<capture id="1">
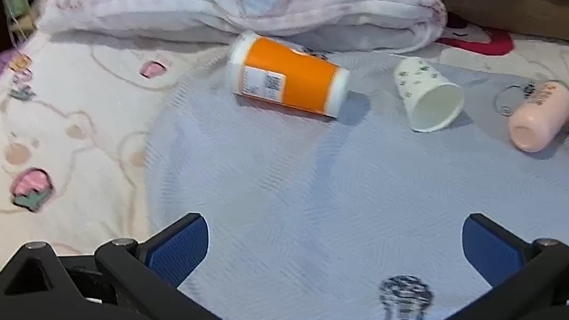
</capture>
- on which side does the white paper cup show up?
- right
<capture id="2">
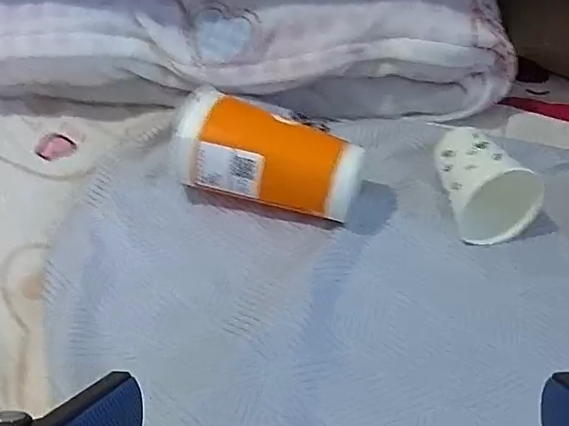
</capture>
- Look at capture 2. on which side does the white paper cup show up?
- right
